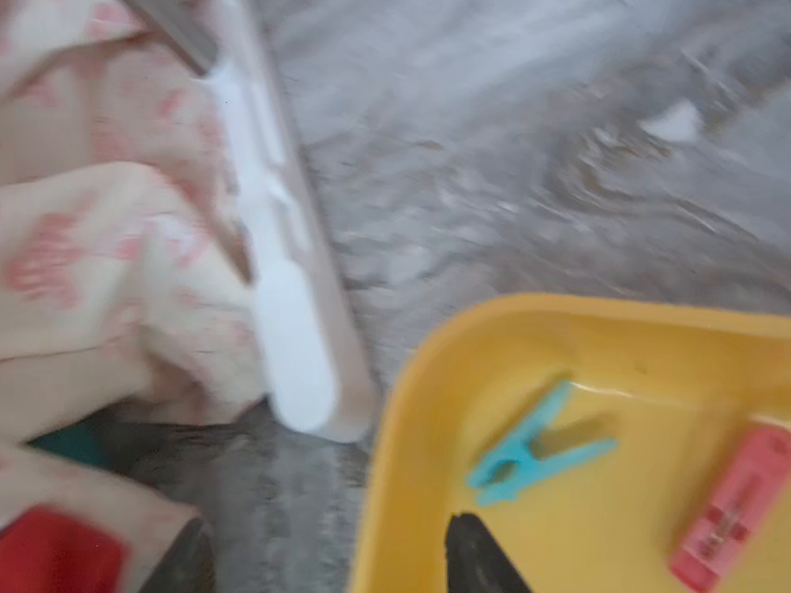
Q: Viewing this photo the right way up, on which side of the light-blue clothespin at (522, 455) does the coral clothespin at (733, 510) appear: left or right?
A: right
Q: Suppose the picture is rotated 270 degrees counterclockwise. Is the coral clothespin at (733, 510) then in the bottom or top half?
A: bottom
Q: Could the gripper sweep through the whole right half of the photo and hit the light-blue clothespin at (522, 455)?
A: yes
